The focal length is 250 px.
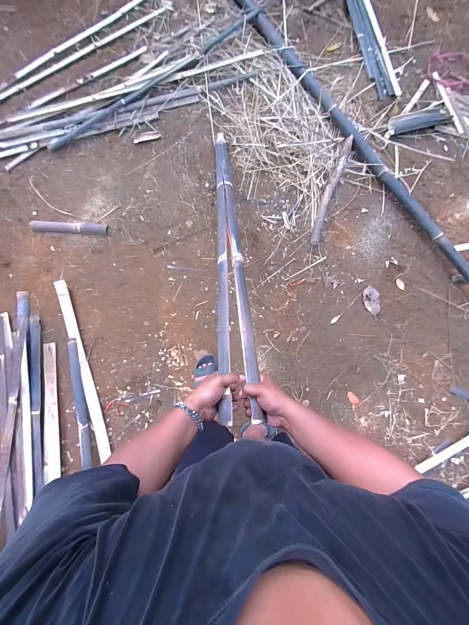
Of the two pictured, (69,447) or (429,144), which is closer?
(69,447)

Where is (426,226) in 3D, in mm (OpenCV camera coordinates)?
(990, -446, 1297)

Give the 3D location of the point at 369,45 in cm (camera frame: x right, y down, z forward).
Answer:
(76.6, -152.2, 143.2)

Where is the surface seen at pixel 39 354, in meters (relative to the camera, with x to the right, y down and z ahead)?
(-0.971, 0.212, 1.255)

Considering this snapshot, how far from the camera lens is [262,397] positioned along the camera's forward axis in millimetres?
498

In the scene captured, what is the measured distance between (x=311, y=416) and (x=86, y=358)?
1220 millimetres

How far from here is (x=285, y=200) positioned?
4.496ft

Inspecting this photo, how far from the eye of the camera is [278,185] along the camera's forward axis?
1381mm

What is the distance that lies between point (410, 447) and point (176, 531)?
1458 millimetres

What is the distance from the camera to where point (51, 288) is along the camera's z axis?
130.3 centimetres

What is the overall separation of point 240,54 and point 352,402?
6.498ft

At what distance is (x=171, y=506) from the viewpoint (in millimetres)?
212

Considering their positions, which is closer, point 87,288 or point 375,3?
point 87,288

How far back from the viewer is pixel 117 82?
141.8 centimetres

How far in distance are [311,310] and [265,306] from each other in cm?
24.3

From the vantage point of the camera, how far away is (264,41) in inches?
55.12

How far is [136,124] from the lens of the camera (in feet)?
4.523

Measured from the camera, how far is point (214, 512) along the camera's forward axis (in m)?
0.209

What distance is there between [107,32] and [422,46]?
1795 millimetres

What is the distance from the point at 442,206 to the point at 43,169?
2.152 m
